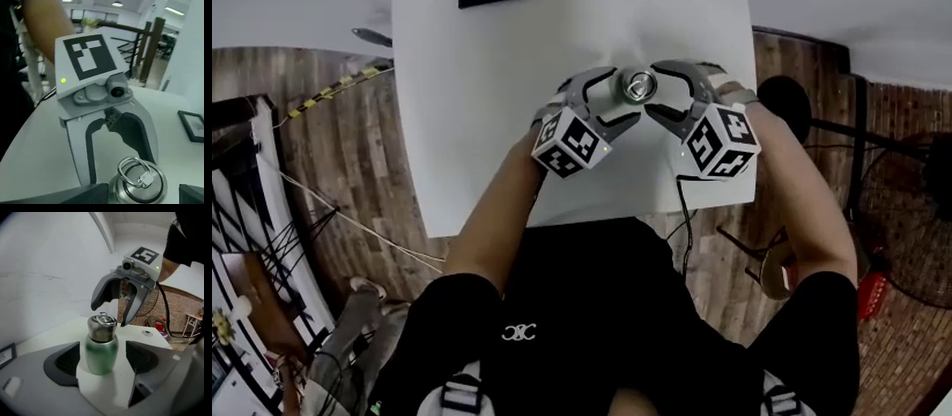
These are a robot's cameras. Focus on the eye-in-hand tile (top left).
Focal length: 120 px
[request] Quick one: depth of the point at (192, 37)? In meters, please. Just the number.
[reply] 0.533
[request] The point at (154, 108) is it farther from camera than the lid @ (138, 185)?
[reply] Yep.
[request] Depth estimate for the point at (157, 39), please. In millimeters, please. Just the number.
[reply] 1746
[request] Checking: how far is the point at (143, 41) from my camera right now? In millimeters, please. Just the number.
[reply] 2120
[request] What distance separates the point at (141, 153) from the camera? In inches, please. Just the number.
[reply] 6.3
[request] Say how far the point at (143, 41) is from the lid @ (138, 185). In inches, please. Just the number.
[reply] 97.1
